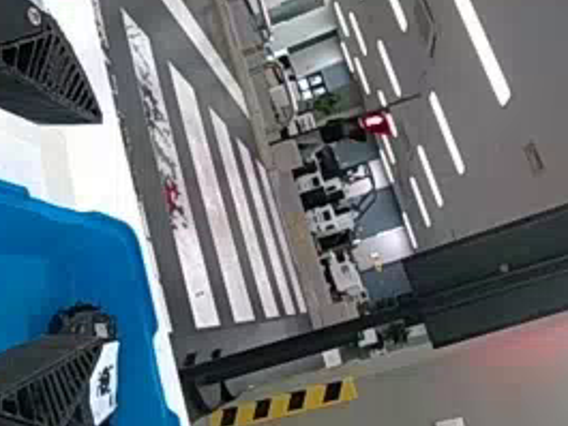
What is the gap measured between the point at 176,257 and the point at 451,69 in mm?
4327

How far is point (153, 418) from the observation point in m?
0.444

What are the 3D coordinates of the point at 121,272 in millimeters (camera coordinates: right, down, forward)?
(-172, 64, 482)

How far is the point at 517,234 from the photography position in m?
1.659

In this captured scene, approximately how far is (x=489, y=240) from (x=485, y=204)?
471.5 centimetres

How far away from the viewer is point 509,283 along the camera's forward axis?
1551mm

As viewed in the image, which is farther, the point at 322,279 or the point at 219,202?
the point at 322,279

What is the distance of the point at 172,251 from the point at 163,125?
102.0 centimetres

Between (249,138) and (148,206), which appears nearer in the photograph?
(148,206)

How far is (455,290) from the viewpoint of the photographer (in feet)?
5.165

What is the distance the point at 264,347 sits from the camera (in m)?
1.680

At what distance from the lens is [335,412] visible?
89.79 inches

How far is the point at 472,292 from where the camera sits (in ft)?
5.137

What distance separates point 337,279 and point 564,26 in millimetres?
6835

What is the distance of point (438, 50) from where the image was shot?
19.017 ft

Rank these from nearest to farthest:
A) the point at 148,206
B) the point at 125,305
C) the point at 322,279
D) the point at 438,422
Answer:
the point at 125,305 → the point at 438,422 → the point at 148,206 → the point at 322,279

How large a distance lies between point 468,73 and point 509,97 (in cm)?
90.1

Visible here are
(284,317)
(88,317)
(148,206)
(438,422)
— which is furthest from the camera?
(284,317)

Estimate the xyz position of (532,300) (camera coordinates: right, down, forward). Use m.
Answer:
(0.847, 0.302, 1.616)

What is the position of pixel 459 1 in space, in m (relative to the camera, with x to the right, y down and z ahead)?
(1.636, -1.984, 4.470)

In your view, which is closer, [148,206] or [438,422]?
[438,422]

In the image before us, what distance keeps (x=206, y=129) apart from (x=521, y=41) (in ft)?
8.869

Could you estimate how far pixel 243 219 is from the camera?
4.566 metres
